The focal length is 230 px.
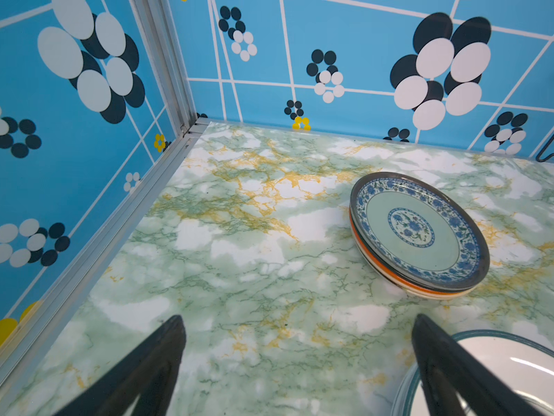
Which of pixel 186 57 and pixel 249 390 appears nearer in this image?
pixel 249 390

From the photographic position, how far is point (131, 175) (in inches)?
15.60

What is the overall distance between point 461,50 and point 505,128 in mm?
180

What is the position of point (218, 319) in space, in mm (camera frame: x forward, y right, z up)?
(229, -54, -98)

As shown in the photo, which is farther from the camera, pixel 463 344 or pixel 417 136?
pixel 417 136

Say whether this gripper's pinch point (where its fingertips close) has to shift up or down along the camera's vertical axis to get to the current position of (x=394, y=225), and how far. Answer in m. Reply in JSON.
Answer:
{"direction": "up", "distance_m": 0.027}

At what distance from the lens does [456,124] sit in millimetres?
411

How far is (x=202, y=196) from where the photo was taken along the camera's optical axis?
12.93 inches

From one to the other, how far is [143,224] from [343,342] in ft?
0.843

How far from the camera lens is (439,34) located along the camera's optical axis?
0.325 meters

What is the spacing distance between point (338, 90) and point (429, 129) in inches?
7.67

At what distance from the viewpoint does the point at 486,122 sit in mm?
399

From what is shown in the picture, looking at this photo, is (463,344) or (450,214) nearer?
(463,344)

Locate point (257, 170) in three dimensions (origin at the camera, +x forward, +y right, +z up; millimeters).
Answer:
(362, -29, 56)

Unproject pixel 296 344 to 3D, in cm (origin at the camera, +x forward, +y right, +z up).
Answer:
(21.5, 1.8, -11.4)

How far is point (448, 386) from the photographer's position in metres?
0.078

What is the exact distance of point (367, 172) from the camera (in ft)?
1.188

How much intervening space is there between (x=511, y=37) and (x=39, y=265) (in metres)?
0.688

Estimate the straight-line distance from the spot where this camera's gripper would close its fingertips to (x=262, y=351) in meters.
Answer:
0.137

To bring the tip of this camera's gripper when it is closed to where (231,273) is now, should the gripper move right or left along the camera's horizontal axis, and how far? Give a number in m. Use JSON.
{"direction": "left", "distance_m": 0.055}

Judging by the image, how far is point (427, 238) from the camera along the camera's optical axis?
252mm

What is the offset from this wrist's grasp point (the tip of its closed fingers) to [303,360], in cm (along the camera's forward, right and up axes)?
(11.0, 1.6, -7.8)

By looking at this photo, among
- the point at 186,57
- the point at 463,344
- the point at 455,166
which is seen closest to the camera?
the point at 463,344

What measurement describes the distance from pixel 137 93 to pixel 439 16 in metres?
0.474

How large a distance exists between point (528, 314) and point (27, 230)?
1.734 ft

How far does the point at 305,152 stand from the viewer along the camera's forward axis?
0.392 meters

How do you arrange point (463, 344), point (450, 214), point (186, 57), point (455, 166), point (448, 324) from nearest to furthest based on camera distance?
1. point (463, 344)
2. point (448, 324)
3. point (450, 214)
4. point (455, 166)
5. point (186, 57)
